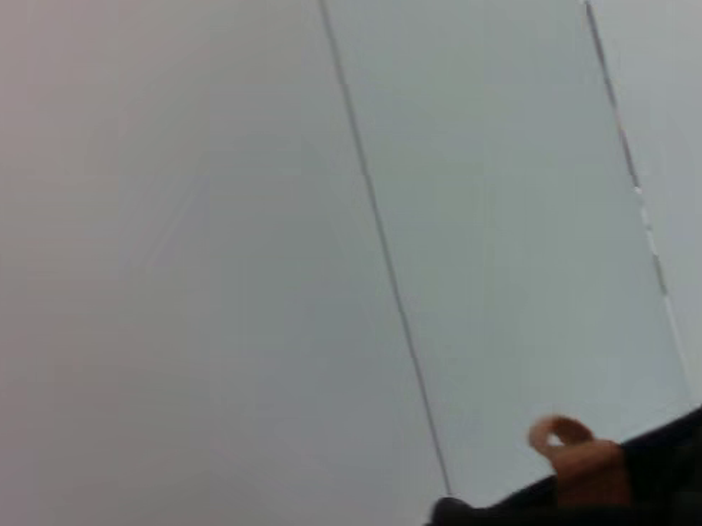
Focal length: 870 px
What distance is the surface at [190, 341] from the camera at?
Approx. 50.5 centimeters.
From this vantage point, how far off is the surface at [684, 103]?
Approx. 88.0 centimeters.
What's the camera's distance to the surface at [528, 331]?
Approx. 74.6 centimeters.
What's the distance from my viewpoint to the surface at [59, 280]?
Approx. 45.6 centimeters.
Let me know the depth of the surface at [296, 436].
Approx. 54.8 centimeters.
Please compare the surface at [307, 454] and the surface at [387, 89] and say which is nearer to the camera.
The surface at [307, 454].
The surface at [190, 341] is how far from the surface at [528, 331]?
Approx. 34.5 centimeters.
